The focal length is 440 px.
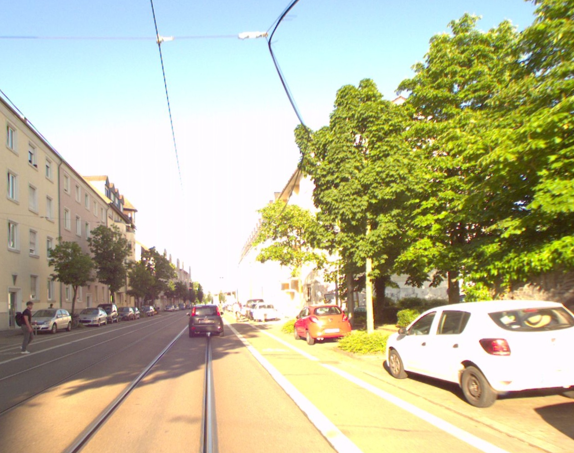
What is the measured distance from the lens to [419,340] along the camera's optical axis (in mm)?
8428

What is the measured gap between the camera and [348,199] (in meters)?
13.2

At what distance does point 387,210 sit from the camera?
13.7 metres

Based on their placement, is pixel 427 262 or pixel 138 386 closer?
pixel 138 386

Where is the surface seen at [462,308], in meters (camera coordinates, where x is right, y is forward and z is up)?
(2.71, 7.55, -1.35)

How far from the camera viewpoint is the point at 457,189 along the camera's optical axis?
1793cm

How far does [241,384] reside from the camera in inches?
303

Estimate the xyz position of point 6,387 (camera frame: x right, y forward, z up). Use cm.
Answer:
(-520, 701, -288)

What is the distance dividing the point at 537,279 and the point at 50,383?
11.1 meters

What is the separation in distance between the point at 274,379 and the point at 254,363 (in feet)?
6.98

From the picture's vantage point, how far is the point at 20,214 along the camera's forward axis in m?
27.0

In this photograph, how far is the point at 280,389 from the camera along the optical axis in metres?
7.26

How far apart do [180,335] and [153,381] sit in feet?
39.2

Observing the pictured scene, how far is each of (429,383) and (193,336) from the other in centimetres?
1232

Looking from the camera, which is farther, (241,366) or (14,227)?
(14,227)

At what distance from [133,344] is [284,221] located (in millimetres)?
10438

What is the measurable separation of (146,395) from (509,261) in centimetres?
925

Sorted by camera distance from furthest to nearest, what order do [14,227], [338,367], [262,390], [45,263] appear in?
[45,263] → [14,227] → [338,367] → [262,390]

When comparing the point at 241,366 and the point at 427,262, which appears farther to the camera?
the point at 427,262

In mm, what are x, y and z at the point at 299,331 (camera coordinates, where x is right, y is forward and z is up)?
(417, 18160, -4321)

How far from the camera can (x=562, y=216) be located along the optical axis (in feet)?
35.4

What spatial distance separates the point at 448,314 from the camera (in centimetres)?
789

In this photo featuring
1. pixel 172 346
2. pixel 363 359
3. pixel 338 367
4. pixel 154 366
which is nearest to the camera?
pixel 154 366
